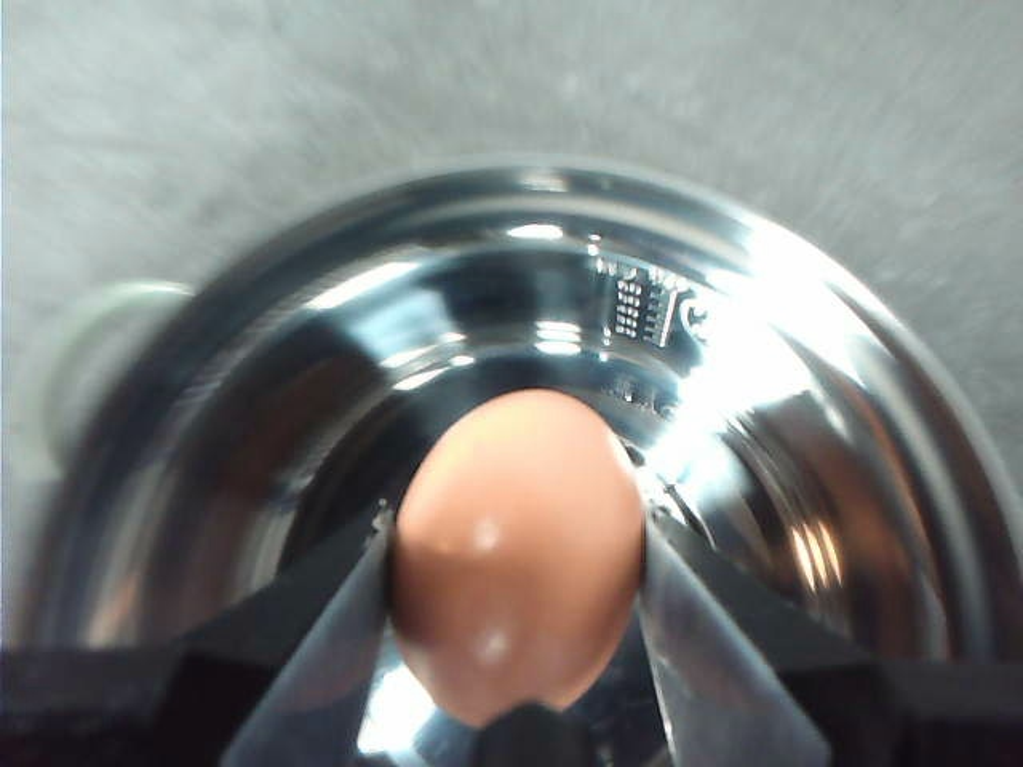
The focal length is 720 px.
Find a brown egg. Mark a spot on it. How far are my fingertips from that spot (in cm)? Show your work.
Where the fingertips would meet: at (523, 520), depth ~ 13.4 cm
Brown egg: at (517, 555), depth ~ 10.7 cm
Ahead = object depth - fingertip depth = 10.7 - 13.4 = -2.7 cm
Right of the fingertips ~ -0.1 cm
Down from the fingertips ~ 0.0 cm
Distance = sqrt(ahead**2 + right**2 + down**2) = sqrt((-2.7)**2 + (-0.1)**2 + 0.0**2) = 2.7 cm
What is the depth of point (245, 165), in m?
0.372
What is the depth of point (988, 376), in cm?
29.6
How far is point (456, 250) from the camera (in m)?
0.192
